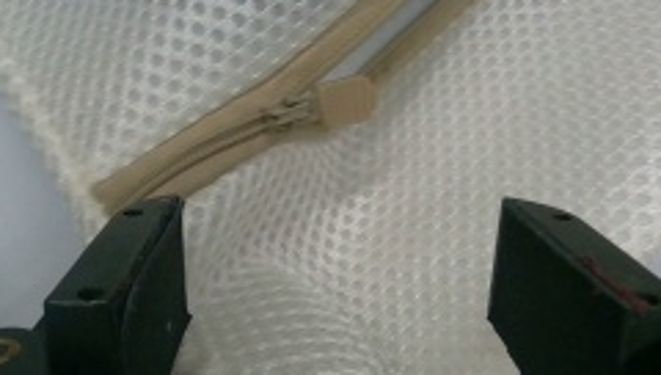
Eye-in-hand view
Q: Find the depth of the spot at pixel (541,9).
[A] 16 centimetres [B] 10 centimetres
A: A
Q: How far from the spot at pixel (287,92) is the spot at pixel (133,186)?
[A] 2 centimetres [B] 1 centimetre [C] 7 centimetres [D] 4 centimetres
A: D
Q: From the camera, how far is the spot at pixel (599,78)?
[A] 114 centimetres [B] 14 centimetres [C] 57 centimetres [D] 29 centimetres
A: B
Q: What's the z-distance of the spot at pixel (59,122) from the camera?
[A] 6 centimetres [B] 9 centimetres [C] 12 centimetres [D] 18 centimetres
A: C
Q: Identify the one closer to the camera: the spot at pixel (510,180) or the spot at pixel (133,186).
[A] the spot at pixel (510,180) [B] the spot at pixel (133,186)
A: B
Q: What distance separates the spot at pixel (287,92) from the camera?
[A] 13 centimetres [B] 18 centimetres
A: A
Q: What distance separates the spot at pixel (48,271) from the camera?
[A] 24 centimetres [B] 14 centimetres
A: B
